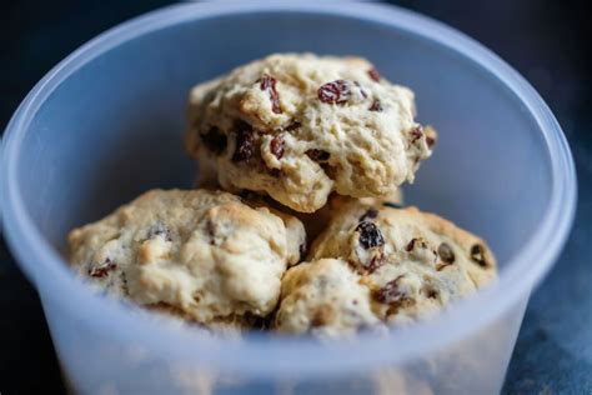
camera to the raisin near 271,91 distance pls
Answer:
The raisin near 271,91 sits about 12.3 in away.
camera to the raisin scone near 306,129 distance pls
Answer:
The raisin scone near 306,129 sits about 12.1 in away.
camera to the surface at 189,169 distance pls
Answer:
The surface at 189,169 sits about 15.3 in away.
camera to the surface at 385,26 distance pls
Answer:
The surface at 385,26 sits about 14.2 in away.
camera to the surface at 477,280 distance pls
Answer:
The surface at 477,280 sits about 12.1 in away.
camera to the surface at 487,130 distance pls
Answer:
The surface at 487,130 sits about 13.6 in away.
